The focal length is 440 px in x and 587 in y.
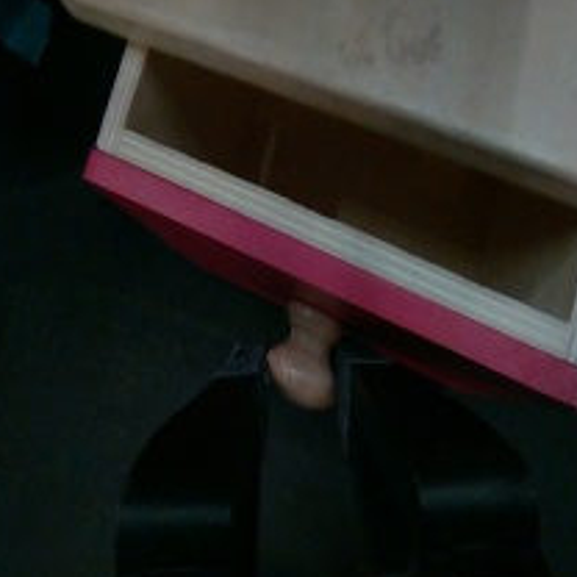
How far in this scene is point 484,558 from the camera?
71 mm

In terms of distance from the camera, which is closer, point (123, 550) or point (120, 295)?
point (123, 550)

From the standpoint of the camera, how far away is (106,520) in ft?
0.568

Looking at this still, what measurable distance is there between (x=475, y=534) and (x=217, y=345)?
12.2cm

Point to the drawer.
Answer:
(339, 214)

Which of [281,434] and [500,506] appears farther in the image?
[281,434]

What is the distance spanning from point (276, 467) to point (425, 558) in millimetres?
103

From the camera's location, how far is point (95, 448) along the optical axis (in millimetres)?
177

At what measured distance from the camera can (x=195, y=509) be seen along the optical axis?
0.229 feet

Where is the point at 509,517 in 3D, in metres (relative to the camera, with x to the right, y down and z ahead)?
(0.036, 0.028, 0.072)

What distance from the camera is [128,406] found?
178 millimetres

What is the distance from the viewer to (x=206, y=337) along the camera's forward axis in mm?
178

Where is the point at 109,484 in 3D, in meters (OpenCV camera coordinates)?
(-0.073, 0.060, 0.174)

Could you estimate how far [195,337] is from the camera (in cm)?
17.8

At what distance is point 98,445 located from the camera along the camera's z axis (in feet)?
0.580

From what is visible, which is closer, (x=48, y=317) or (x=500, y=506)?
(x=500, y=506)

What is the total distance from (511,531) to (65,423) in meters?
0.170
